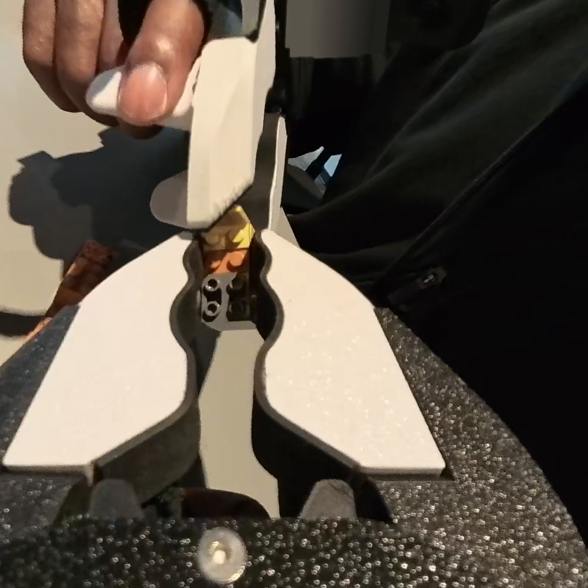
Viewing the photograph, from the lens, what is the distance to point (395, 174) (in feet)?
1.020

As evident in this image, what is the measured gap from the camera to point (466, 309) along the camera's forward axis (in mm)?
261

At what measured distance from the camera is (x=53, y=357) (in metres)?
0.075

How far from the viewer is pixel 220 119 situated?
0.112 metres

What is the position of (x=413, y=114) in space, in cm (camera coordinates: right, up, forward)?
(8.8, 14.3, 33.6)

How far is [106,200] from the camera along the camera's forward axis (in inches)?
9.99

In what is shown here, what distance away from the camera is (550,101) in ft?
0.846

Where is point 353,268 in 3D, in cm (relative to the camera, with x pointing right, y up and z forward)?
(4.1, 2.3, 33.2)

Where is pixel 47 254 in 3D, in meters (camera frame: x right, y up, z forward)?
(-0.133, 0.023, 0.204)

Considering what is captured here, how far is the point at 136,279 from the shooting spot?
9.7 cm

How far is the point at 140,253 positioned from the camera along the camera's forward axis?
0.246 metres

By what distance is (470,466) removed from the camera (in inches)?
2.73
